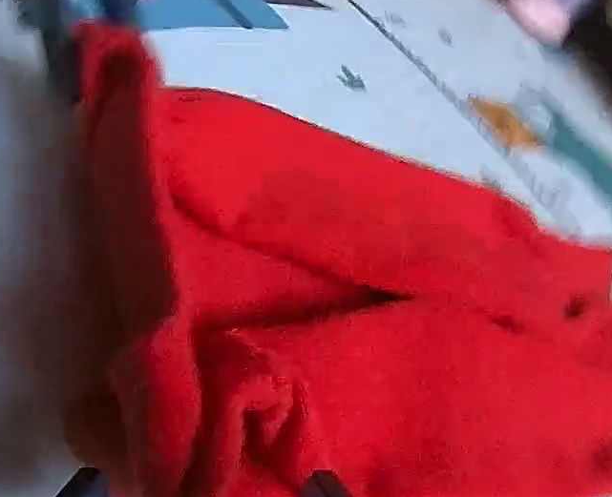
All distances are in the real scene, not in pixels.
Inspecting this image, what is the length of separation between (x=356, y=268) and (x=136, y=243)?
0.103 metres

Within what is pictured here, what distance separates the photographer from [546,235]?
15.44 inches

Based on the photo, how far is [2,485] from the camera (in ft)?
0.539

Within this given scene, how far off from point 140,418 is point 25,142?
5.62 inches

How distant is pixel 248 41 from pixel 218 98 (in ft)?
0.457

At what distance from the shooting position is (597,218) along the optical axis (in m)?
0.572

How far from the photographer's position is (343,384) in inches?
8.94

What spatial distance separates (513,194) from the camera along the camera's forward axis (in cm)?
48.7

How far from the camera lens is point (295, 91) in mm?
404

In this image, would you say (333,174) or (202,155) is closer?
(202,155)

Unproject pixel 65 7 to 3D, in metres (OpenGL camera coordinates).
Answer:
(-0.080, 0.085, -0.225)

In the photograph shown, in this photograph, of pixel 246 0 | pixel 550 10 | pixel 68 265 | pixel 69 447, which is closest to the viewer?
pixel 69 447

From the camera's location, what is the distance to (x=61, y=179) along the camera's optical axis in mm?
252

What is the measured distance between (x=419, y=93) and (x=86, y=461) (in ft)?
1.322

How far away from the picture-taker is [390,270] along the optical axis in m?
0.283

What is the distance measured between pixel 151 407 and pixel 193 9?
1.026 feet

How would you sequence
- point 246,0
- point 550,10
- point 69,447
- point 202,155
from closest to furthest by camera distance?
point 69,447, point 202,155, point 246,0, point 550,10

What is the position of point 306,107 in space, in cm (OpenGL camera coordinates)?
(0.1, 8.0, -39.7)

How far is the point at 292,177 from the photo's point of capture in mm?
291

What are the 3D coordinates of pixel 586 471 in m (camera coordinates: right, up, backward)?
(0.124, -0.092, -0.281)

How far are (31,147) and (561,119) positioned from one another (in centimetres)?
60.6

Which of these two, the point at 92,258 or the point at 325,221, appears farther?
the point at 325,221

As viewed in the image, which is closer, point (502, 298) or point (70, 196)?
point (70, 196)
